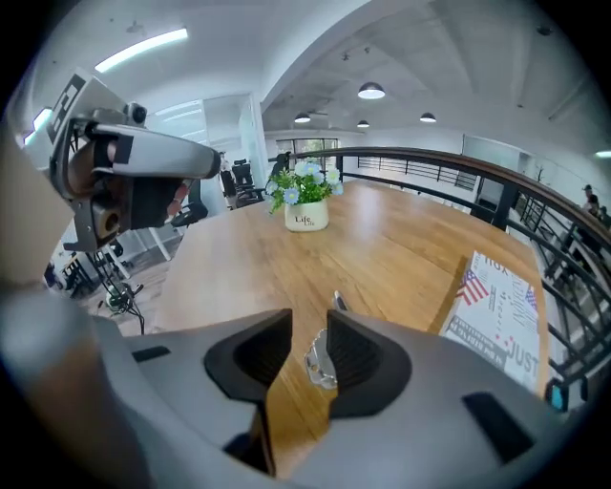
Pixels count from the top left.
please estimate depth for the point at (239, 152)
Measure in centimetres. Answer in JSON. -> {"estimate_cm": 368.8}
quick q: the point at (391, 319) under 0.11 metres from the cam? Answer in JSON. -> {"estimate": false}
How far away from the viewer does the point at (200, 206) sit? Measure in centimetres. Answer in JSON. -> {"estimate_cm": 174.7}
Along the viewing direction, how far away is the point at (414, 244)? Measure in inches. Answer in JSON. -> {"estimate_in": 11.7}
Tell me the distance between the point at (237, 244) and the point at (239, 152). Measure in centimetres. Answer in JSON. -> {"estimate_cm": 464.2}
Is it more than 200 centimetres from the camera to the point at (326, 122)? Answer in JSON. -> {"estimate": true}
